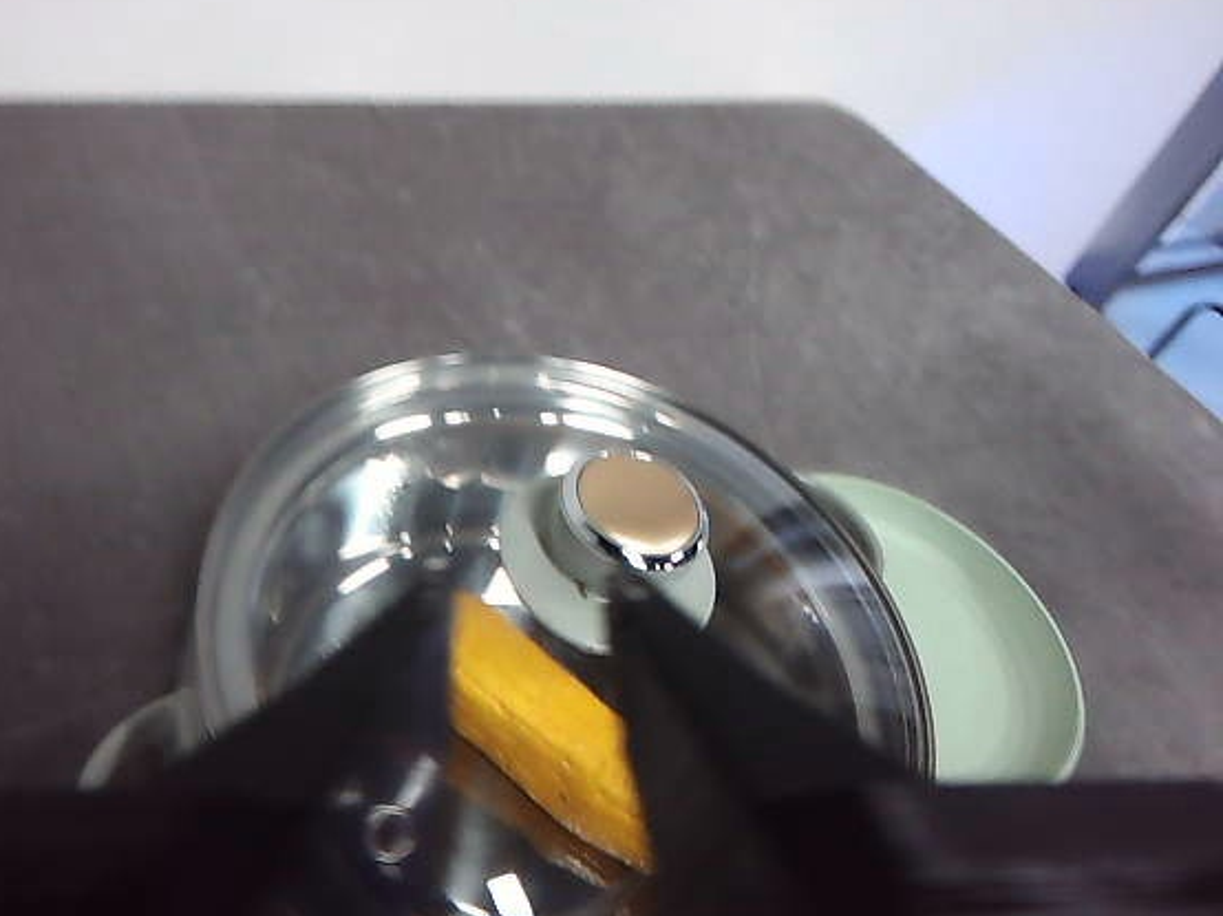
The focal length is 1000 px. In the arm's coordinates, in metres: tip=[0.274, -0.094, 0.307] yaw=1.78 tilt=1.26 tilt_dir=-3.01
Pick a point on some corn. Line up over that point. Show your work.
Corn: at (524, 709)
Spot straight below the gripper: below the image
Offset right in the image: about 0.047 m
Offset up in the image: about 0.121 m
Image right, in the arm's axes = (cos(yaw), sin(yaw)) = (cos(1.78), sin(1.78)) = (-0.208, 0.978)
Image up, in the arm's axes = (-sin(yaw), cos(yaw)) = (-0.978, -0.208)
Move = offset right * image right + offset up * image up = 0.047 * (-0.208, 0.978) + 0.121 * (-0.978, -0.208) = (-0.128, 0.021) m
Goal = tip + move = (0.274, -0.094) + (-0.128, 0.021) = (0.146, -0.073) m
Length of the move = sqrt((-0.128)^2 + 0.021^2) = 0.130 m
Lined up before moving (within 0.02 m)? 0.130 >= 0.02, so no
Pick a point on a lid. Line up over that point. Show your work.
Lid: at (544, 499)
Spot straight below the gripper: below the image
Offset right in the image: about 0.032 m
Offset up in the image: about 0.136 m
Image right, in the arm's axes = (cos(yaw), sin(yaw)) = (cos(1.78), sin(1.78)) = (-0.208, 0.978)
Image up, in the arm's axes = (-sin(yaw), cos(yaw)) = (-0.978, -0.208)
Move = offset right * image right + offset up * image up = 0.032 * (-0.208, 0.978) + 0.136 * (-0.978, -0.208) = (-0.140, 0.003) m
Goal = tip + move = (0.274, -0.094) + (-0.140, 0.003) = (0.134, -0.091) m
Length of the move = sqrt((-0.140)^2 + 0.003^2) = 0.140 m
Lined up before moving (within 0.02 m)? 0.140 >= 0.02, so no
